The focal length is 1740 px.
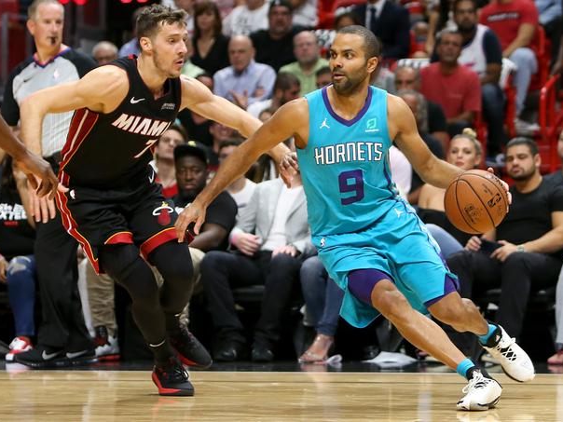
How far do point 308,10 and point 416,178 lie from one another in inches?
238

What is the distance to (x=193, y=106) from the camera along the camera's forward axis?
358 inches

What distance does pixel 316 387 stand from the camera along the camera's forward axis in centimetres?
921

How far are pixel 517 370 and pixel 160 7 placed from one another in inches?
100

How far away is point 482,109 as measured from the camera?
52.8 feet

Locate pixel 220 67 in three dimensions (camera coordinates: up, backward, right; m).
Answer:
(1.48, -17.94, -0.63)

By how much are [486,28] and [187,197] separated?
485 cm

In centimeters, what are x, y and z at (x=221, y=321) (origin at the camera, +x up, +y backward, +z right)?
(-78, -1229, -42)

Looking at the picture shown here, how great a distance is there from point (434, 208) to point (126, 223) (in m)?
4.23

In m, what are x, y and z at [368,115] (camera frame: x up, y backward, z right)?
(0.45, -8.25, 0.41)

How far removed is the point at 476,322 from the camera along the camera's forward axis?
8.13 meters

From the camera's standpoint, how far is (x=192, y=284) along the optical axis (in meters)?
8.86

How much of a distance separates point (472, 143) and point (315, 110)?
14.9 feet

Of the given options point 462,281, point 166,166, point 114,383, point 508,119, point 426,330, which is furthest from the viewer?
point 508,119

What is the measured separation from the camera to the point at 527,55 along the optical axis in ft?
56.2

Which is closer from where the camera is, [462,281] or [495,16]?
[462,281]

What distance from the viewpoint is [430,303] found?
801 centimetres

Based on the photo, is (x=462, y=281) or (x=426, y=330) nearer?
(x=426, y=330)

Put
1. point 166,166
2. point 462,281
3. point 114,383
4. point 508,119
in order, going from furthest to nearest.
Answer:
point 508,119 → point 166,166 → point 462,281 → point 114,383

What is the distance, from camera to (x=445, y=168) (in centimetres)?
853

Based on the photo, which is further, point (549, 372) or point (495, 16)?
point (495, 16)

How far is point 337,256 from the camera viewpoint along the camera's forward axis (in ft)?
26.8

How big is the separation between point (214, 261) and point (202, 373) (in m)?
1.70
